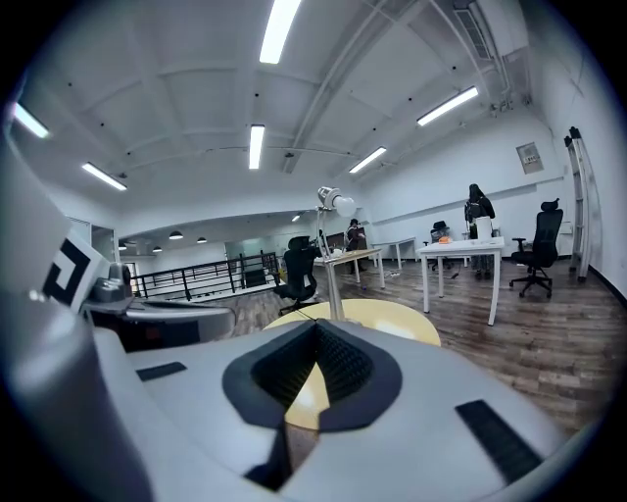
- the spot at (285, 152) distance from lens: 354 centimetres
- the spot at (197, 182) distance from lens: 325 centimetres
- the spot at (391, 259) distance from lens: 483 centimetres
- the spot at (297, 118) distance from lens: 250 centimetres
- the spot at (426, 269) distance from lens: 144 centimetres
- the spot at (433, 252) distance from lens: 134 centimetres
